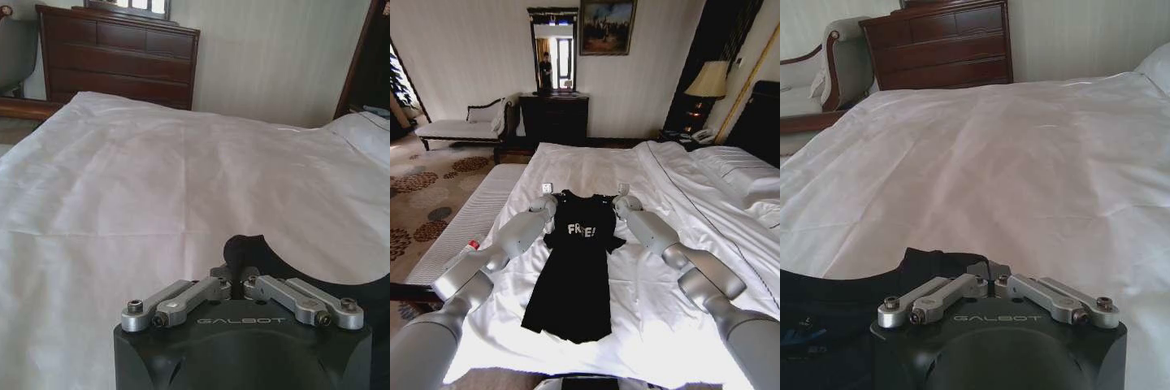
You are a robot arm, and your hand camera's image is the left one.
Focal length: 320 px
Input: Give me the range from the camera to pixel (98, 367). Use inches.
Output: 12.2 inches
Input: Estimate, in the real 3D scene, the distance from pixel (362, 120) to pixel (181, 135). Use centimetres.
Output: 79.8 centimetres
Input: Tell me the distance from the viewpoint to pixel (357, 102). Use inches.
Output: 120.5 inches
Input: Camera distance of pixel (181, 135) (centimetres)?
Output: 92.8 centimetres
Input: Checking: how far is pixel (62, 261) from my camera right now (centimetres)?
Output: 43.7 centimetres
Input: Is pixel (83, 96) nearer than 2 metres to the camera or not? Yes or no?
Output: yes
